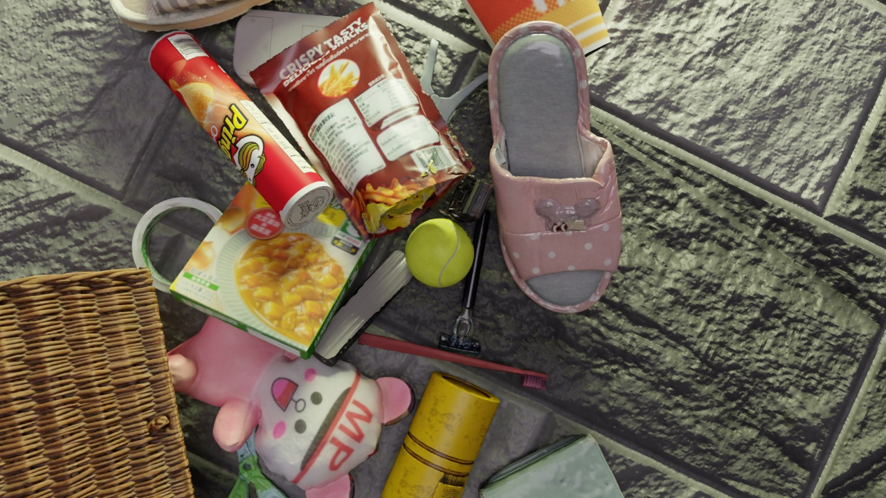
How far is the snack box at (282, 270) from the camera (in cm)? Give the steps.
Edge pixels: (211, 228), (343, 299)
Actual size across the view ≈ 13.6 cm
Apparent size = √((343 − 211)² + (299 − 228)²) = 150 px
Focal length ≈ 640 px
Distance from the camera = focal length × actual size / apparent size = 640 × 13.6 / 150 = 58.0 cm
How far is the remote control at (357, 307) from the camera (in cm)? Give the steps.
Edge pixels: (406, 260), (317, 358)
Actual size across the view ≈ 12.3 cm
Apparent size = √((406 − 317)² + (358 − 260)²) = 132 px
Distance from the camera = focal length × actual size / apparent size = 640 × 12.3 / 132 = 59.6 cm
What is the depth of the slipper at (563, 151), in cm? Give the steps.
Edge pixels: (535, 20), (574, 313)
Actual size across the view ≈ 26.5 cm
Apparent size = √((574 − 535)² + (313 − 20)²) = 296 px
Distance from the camera = focal length × actual size / apparent size = 640 × 26.5 / 296 = 57.3 cm
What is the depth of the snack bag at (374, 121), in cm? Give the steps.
Edge pixels: (305, 36), (422, 212)
Actual size across the view ≈ 19.2 cm
Apparent size = √((422 − 305)² + (212 − 36)²) = 211 px
Distance from the camera = focal length × actual size / apparent size = 640 × 19.2 / 211 = 58.2 cm
